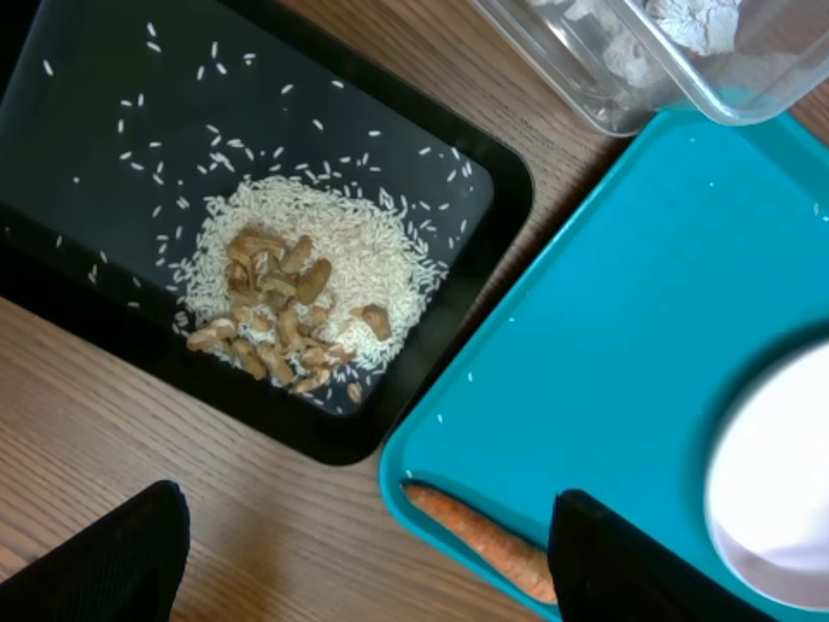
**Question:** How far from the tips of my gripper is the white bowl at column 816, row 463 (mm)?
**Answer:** approximately 373 millimeters

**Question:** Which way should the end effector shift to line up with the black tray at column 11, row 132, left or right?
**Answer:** left

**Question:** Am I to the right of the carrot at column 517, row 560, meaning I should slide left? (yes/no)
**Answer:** no

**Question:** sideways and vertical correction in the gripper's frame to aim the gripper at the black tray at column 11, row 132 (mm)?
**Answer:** left by 190 millimeters, then up by 28 millimeters

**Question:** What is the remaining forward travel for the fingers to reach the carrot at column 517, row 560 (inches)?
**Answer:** approximately 6.5 inches

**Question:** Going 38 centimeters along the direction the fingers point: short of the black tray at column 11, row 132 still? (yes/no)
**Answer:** no

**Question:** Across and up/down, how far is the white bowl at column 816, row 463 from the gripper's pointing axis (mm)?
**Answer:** right by 273 millimeters, then down by 162 millimeters

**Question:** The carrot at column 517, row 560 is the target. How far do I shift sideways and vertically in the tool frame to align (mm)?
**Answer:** right by 88 millimeters, then down by 211 millimeters

